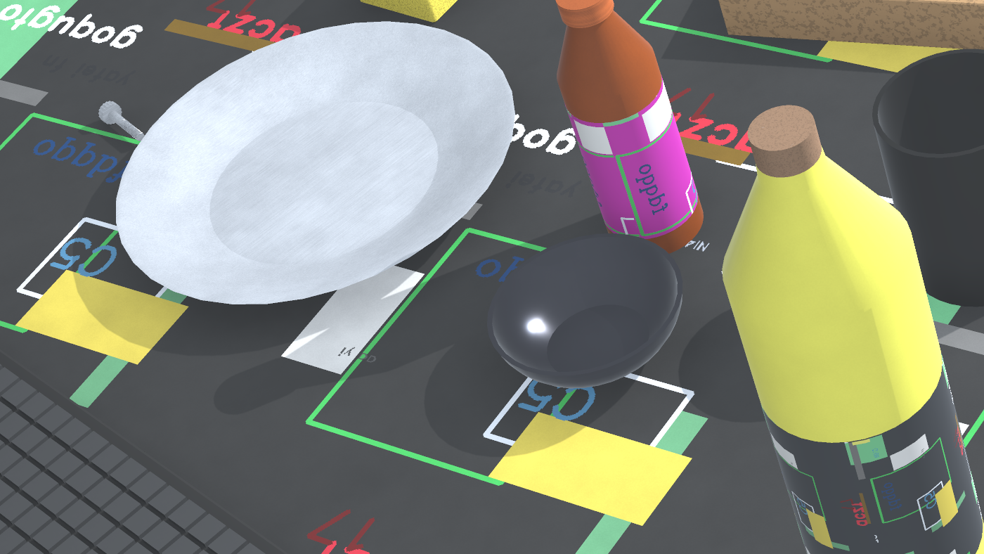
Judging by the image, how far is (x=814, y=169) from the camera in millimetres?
1380

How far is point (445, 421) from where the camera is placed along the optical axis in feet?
5.77

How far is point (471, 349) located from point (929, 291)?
0.869 ft

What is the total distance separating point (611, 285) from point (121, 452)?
295 mm

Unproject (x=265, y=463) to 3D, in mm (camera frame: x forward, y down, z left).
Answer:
(1775, 106, 128)

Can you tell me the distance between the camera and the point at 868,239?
1.40 m

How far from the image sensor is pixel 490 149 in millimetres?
1894

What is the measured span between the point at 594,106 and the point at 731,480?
0.23 m

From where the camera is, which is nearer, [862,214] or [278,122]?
[862,214]

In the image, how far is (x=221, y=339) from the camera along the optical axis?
186.3 cm

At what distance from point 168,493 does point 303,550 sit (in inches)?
3.59

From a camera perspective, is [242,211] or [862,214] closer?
[862,214]

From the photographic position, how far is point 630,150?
5.767ft

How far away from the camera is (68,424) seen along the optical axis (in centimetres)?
181.9

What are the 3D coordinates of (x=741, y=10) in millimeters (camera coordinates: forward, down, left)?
(1922, -163, -153)

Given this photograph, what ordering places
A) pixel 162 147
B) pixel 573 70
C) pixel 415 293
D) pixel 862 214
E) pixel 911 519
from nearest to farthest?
1. pixel 862 214
2. pixel 911 519
3. pixel 573 70
4. pixel 415 293
5. pixel 162 147

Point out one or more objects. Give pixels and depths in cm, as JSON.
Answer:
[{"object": "bowl", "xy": [586, 310], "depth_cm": 178.9}]

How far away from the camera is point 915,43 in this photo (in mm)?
1883
